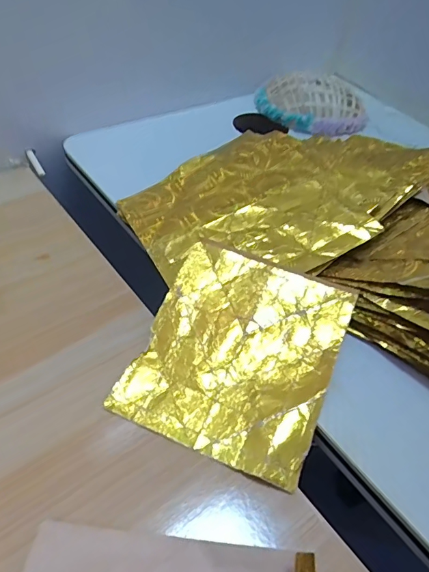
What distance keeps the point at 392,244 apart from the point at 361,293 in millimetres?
52

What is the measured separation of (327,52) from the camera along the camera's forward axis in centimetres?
61.1

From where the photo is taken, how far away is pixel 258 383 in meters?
0.25

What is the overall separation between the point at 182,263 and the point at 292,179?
0.12 meters

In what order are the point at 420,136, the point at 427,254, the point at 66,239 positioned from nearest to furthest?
the point at 427,254 → the point at 66,239 → the point at 420,136

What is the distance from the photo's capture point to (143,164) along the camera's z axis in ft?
1.62

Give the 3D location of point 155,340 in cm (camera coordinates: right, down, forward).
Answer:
(-3.6, 3.4, 26.8)

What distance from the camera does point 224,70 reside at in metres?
0.78

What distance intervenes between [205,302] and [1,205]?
20.1 centimetres

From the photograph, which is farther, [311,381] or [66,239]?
[66,239]

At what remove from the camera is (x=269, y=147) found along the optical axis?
373 mm

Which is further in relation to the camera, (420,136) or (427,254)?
(420,136)

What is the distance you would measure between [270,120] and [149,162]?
0.14m

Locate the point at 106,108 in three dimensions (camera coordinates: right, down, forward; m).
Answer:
(-0.224, -0.368, 0.899)

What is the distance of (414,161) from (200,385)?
0.26 meters

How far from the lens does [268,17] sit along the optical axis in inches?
26.44

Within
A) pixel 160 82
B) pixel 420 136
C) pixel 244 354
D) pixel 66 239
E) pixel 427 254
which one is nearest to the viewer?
pixel 244 354

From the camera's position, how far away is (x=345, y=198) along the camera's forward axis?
1.064 feet

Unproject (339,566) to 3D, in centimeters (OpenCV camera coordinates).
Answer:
(5.7, 12.8, 19.8)

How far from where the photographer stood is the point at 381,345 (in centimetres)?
27.0

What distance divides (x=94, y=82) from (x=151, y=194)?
25.81 inches

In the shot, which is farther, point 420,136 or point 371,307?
point 420,136

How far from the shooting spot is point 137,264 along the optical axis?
31.1cm
